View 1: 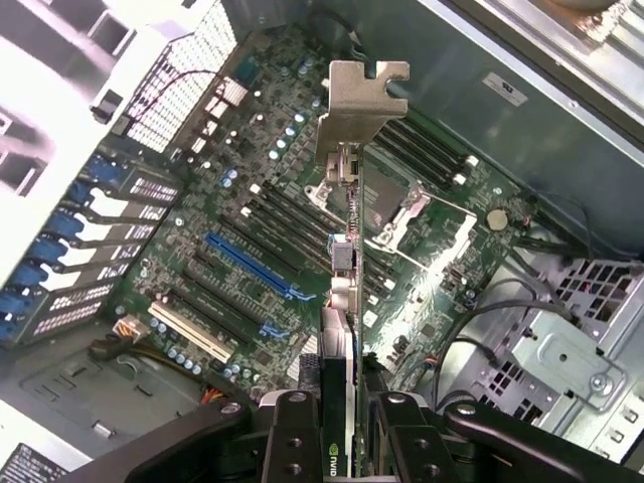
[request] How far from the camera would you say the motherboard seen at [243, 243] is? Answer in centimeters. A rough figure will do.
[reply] 37
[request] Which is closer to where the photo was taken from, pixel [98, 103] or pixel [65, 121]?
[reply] pixel [98, 103]
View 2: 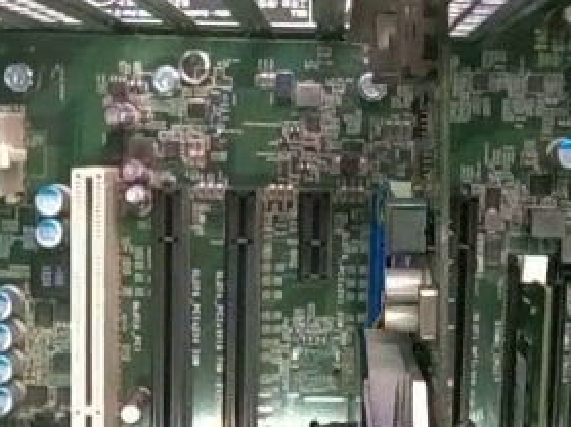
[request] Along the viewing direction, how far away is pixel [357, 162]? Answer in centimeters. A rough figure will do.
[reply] 23
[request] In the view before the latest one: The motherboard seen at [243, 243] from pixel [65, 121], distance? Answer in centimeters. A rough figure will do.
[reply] 21
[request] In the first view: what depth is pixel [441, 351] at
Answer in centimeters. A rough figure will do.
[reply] 37
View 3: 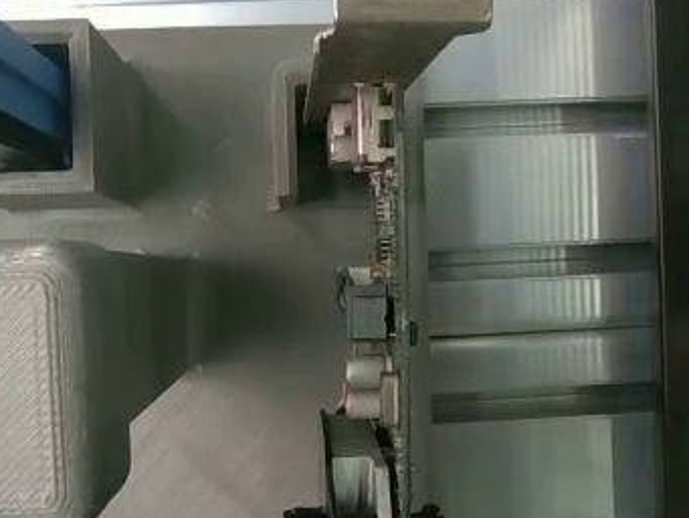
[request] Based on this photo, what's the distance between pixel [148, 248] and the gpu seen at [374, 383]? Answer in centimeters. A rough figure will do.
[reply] 9
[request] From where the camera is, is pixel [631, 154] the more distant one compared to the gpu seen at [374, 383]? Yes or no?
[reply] yes
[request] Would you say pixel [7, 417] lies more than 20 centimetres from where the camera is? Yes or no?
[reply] no
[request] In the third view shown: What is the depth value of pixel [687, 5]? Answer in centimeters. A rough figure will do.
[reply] 21
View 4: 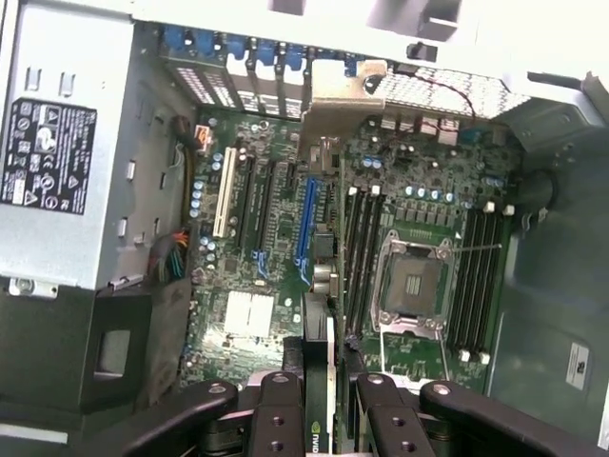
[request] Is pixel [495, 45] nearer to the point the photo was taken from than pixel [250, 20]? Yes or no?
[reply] no
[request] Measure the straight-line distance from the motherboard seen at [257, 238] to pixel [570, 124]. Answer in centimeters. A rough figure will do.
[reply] 27
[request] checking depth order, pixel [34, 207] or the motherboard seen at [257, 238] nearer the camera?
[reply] pixel [34, 207]
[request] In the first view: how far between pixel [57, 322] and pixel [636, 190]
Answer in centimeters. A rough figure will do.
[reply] 42
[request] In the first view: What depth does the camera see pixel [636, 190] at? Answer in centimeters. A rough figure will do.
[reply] 26
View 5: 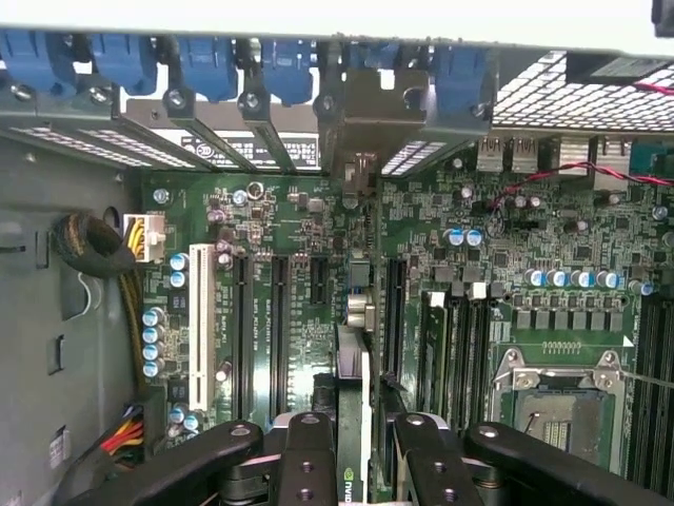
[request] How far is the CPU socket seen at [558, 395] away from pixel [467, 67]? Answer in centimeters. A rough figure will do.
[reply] 20
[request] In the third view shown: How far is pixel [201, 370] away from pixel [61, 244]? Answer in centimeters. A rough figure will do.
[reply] 14
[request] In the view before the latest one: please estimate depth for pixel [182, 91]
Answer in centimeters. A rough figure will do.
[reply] 32
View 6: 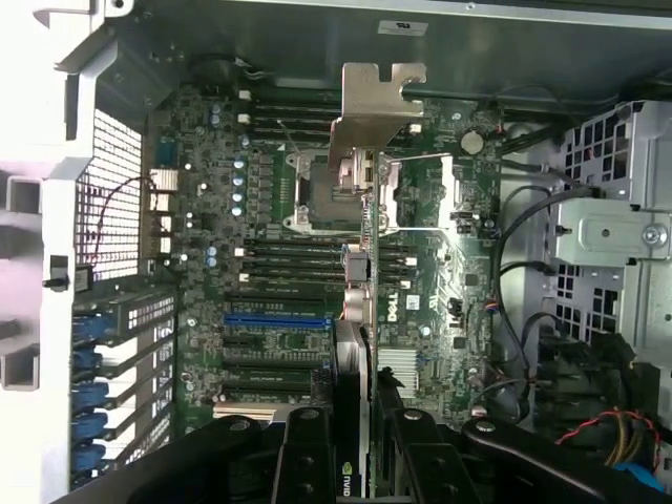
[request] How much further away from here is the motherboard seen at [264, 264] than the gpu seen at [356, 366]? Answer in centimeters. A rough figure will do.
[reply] 23
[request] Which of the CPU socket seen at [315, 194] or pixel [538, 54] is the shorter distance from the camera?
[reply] pixel [538, 54]
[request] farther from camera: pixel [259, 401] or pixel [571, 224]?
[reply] pixel [259, 401]
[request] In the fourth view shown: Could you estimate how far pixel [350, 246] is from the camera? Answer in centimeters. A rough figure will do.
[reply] 37
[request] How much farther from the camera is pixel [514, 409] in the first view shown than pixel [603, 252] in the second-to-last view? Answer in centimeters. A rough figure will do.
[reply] 11
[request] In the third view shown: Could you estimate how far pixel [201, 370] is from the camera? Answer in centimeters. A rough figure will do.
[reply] 21
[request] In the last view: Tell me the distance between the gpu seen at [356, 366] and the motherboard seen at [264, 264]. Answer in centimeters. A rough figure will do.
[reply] 24
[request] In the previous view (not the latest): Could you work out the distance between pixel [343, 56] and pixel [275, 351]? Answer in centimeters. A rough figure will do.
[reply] 16
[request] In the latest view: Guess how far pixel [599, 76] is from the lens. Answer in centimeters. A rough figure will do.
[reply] 31
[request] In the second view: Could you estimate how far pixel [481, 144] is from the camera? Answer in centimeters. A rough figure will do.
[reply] 23
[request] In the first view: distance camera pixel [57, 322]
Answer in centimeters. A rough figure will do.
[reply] 30
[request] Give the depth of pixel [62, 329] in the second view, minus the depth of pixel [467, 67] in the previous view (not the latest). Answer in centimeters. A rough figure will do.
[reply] 14
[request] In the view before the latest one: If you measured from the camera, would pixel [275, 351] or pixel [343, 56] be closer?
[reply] pixel [343, 56]
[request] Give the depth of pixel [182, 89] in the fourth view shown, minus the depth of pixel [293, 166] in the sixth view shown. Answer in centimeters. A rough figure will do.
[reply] -5
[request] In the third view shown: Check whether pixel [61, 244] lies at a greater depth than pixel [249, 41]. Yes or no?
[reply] no
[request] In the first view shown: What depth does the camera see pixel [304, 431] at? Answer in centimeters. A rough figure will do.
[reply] 9
